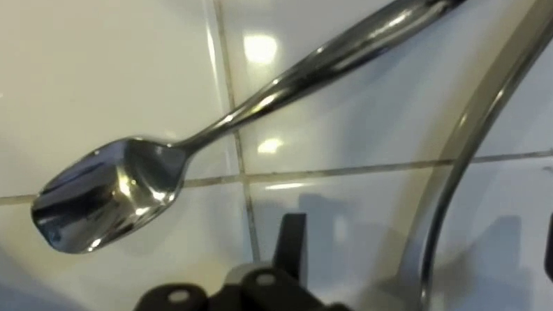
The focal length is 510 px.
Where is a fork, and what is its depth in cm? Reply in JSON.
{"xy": [480, 130], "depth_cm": 17.7}
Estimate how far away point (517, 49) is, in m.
0.172
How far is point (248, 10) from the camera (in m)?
0.169
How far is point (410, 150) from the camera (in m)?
0.182
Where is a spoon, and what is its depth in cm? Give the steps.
Pixel: (318, 65)
Opposite edges: (38, 230), (400, 43)
Apparent span = √((400 − 38)² + (230 − 43)²) = 407 px
True span ≈ 13.4 cm
Distance from the camera = focal length × true span ÷ apparent span = 510 × 13.4 ÷ 407 = 16.8 cm
